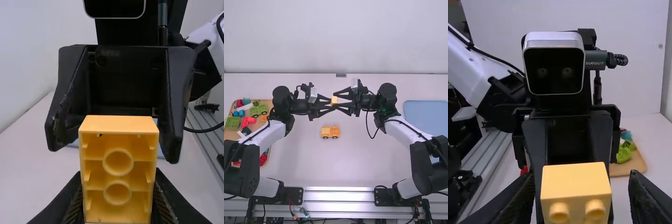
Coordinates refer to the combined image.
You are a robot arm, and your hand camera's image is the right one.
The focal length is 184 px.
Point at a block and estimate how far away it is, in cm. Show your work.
Location: (575, 184)
Edge pixels: (541, 192), (611, 192)
Size in the image = 611 − 541 = 70 px
Real size ≈ 3.0 cm
Distance from the camera = focal length × real size ÷ size in the image = 184 × 3.0 ÷ 70 = 7.9 cm
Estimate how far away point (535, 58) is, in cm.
12.4
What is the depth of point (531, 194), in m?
0.090
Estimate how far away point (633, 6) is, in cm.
69.1
